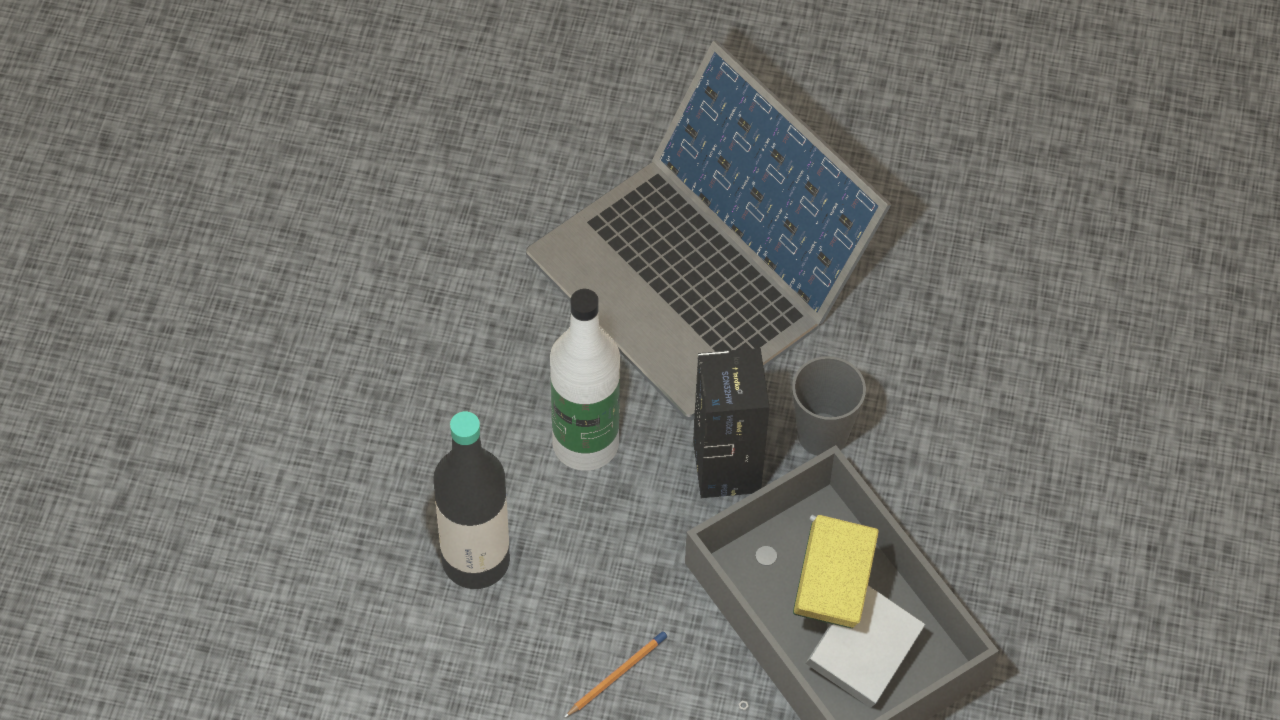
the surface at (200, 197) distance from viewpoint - 11.1 feet
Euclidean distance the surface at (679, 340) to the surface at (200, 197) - 2.0 feet
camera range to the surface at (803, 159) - 10.7 feet
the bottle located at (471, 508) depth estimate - 9.7 feet
